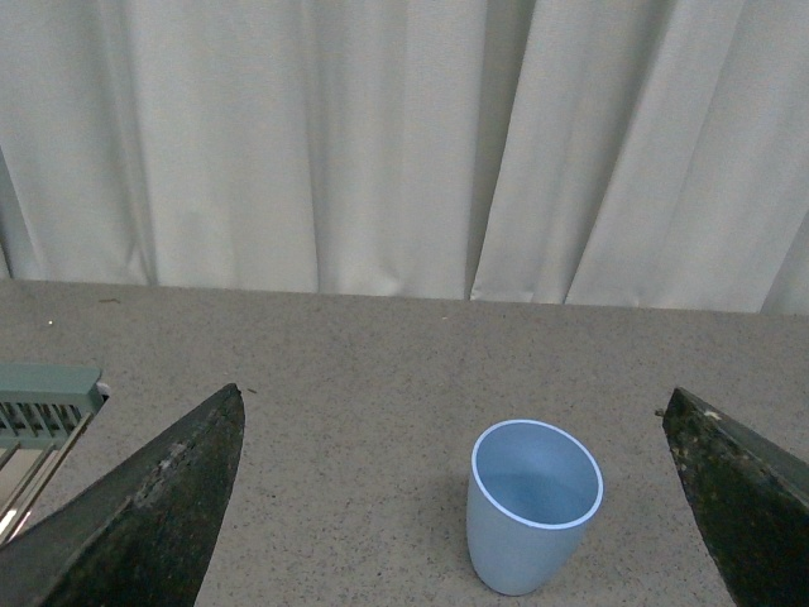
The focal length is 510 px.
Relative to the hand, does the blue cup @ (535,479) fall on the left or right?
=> right
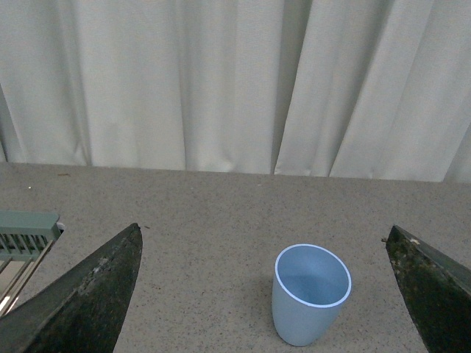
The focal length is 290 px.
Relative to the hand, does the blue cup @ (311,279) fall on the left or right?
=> right
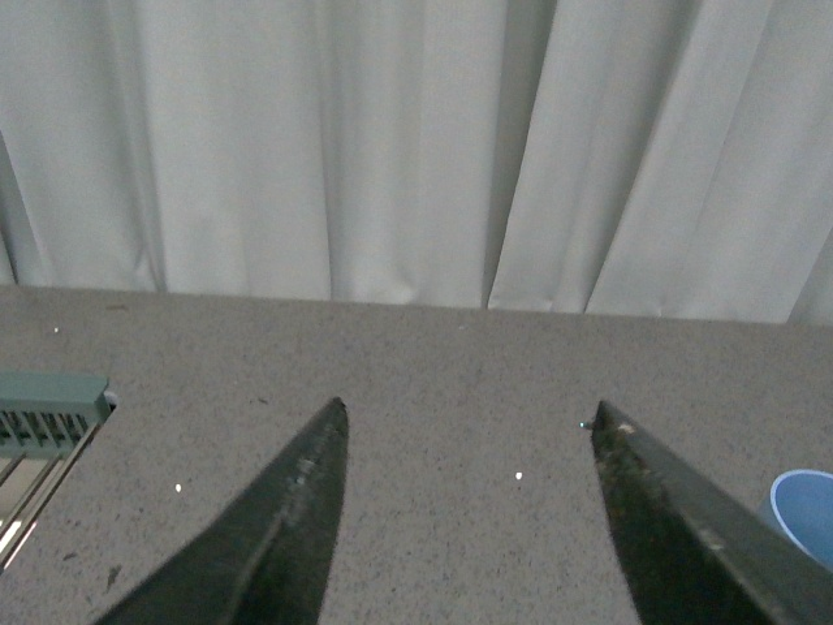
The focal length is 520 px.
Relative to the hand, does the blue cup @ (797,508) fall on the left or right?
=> right
